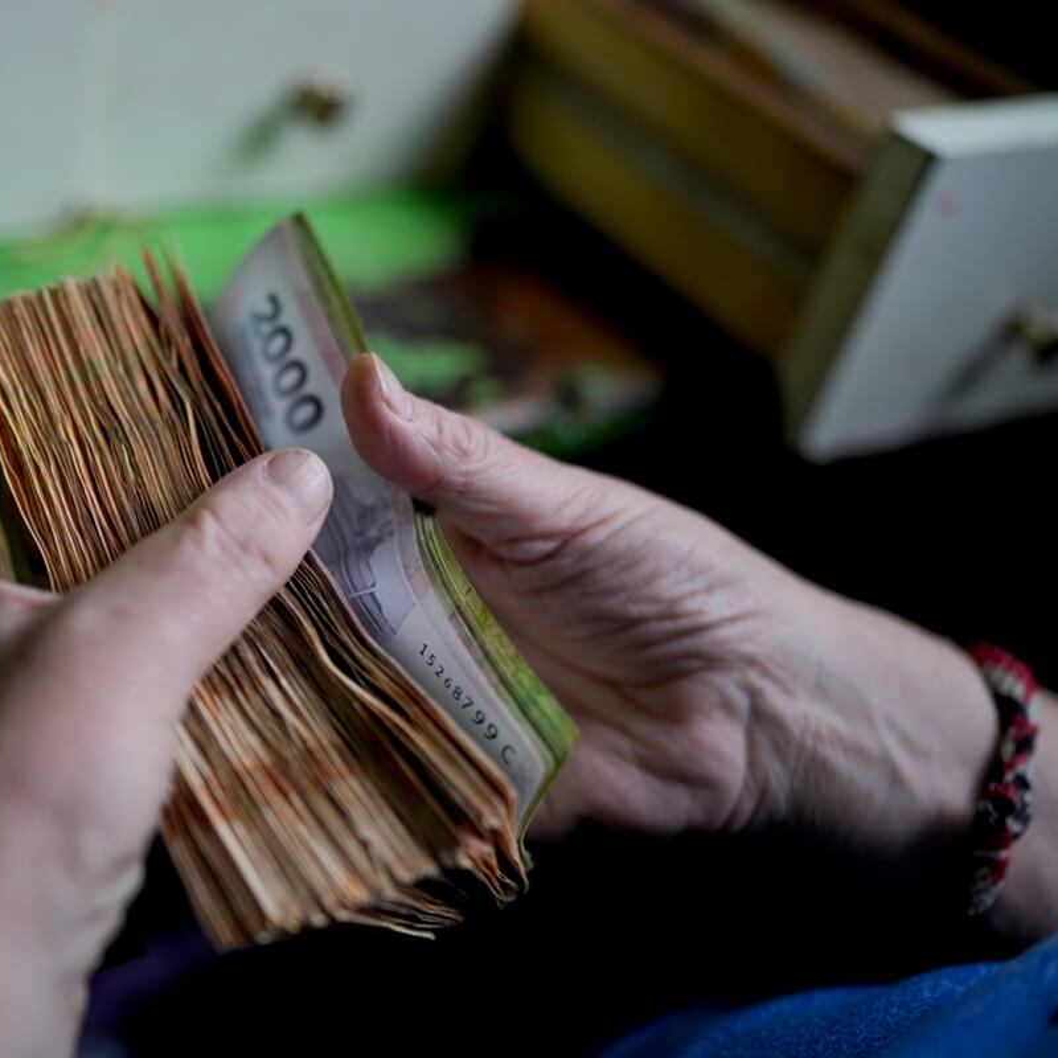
Query: Grasp planning: width of the red and black beaded bracelet seen at (1003, 774) (metres)?
Result: 0.011 m
Query: How long is the red and black beaded bracelet seen at (1003, 774) in reality?
1) 0.068 m
2) 0.045 m
Result: 1)
Query: Estimate the distance between the camera and the banknote seen at (373, 515).
1) 0.323 m
2) 0.208 m
3) 0.086 m
4) 0.133 m
Result: 1)
Query: how far away is the red and black beaded bracelet seen at (1003, 774) from the camera in this shot
1) 0.402 m
2) 0.062 m
3) 0.215 m
4) 0.115 m
Result: 1)
